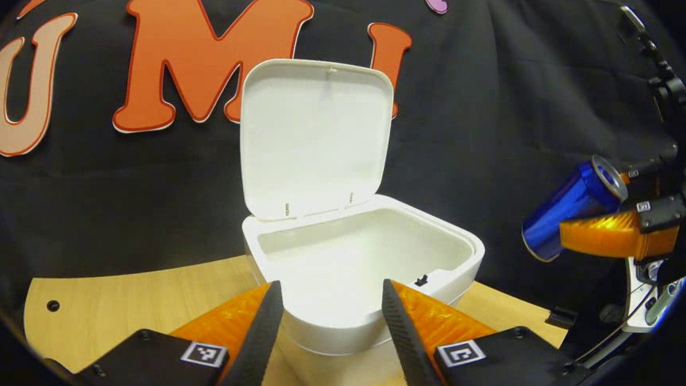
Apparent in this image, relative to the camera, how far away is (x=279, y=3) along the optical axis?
0.345m

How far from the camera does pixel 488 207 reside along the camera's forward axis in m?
0.856

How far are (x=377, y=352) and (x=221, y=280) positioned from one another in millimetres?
446

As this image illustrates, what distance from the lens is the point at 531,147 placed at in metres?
0.707

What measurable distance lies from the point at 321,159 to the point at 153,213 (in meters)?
0.388

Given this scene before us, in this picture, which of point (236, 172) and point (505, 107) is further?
point (505, 107)

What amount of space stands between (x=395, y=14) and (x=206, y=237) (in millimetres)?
792

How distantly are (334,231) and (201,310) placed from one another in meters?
0.341

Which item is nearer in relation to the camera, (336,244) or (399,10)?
(336,244)

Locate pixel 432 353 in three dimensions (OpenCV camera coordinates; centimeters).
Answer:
(3.2, 6.5, 6.9)

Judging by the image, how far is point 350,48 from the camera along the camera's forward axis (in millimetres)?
487

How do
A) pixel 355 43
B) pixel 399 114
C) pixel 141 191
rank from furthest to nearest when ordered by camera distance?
1. pixel 399 114
2. pixel 355 43
3. pixel 141 191

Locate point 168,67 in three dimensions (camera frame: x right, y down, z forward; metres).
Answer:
(-0.294, -0.236, 0.301)

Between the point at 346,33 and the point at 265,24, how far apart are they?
0.625 ft

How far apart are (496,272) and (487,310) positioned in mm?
512

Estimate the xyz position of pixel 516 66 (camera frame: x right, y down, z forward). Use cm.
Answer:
(66.9, -52.2, 67.7)

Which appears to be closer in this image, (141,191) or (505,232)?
(141,191)

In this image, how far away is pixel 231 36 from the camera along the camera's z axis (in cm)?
33.8

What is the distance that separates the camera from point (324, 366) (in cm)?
16.0

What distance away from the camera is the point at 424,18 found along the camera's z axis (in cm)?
55.9

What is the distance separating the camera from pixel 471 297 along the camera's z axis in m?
0.451

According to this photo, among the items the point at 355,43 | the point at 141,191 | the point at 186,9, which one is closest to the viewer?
the point at 186,9

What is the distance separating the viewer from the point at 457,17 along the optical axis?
620 mm
